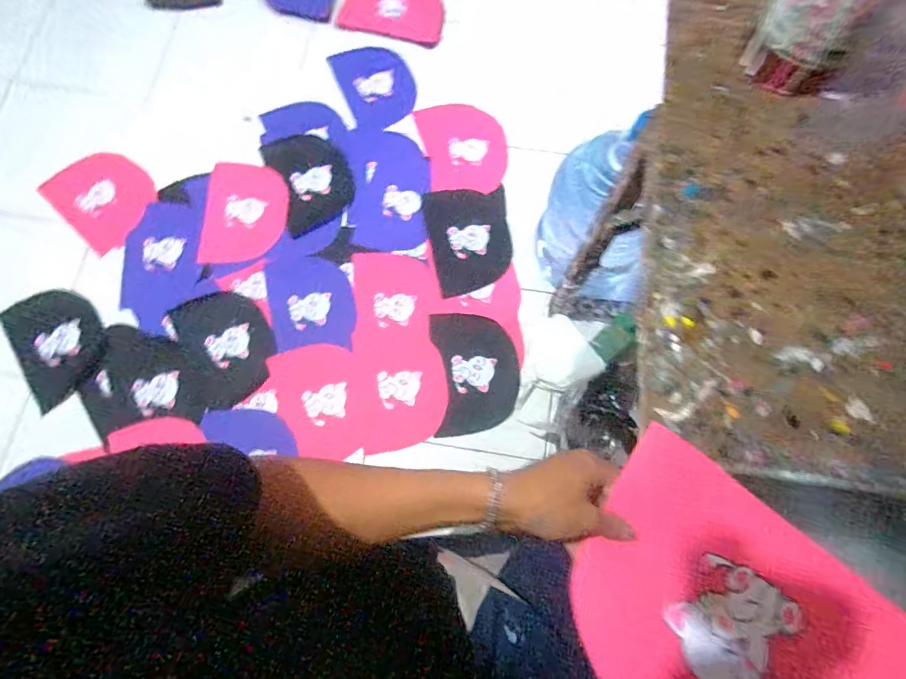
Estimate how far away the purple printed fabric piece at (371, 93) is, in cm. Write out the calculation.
Edges: (359, 48), (394, 123)
Real span ≈ 23.3 cm
Apparent span = √((394 - 359)² + (123 - 48)²) = 83 px
Focal length ≈ 460 px
Depth = focal length · real span / apparent span = 460 · 23.3 / 83 = 129.1 cm
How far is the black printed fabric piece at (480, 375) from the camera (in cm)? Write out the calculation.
Edges: (473, 315), (473, 434)
Real span ≈ 27.8 cm
Apparent span = 434 - 315 = 119 px
Depth = focal length · real span / apparent span = 460 · 27.8 / 119 = 107.5 cm
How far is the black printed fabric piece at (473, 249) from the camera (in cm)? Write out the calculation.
Edges: (456, 190), (472, 292)
Real span ≈ 26.1 cm
Apparent span = √((472 - 456)² + (292 - 190)²) = 103 px
Depth = focal length · real span / apparent span = 460 · 26.1 / 103 = 116.6 cm
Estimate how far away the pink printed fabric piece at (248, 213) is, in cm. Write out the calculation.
Edges: (238, 163), (238, 263)
Real span ≈ 25.7 cm
Apparent span = 263 - 163 = 100 px
Depth = focal length · real span / apparent span = 460 · 25.7 / 100 = 118.2 cm
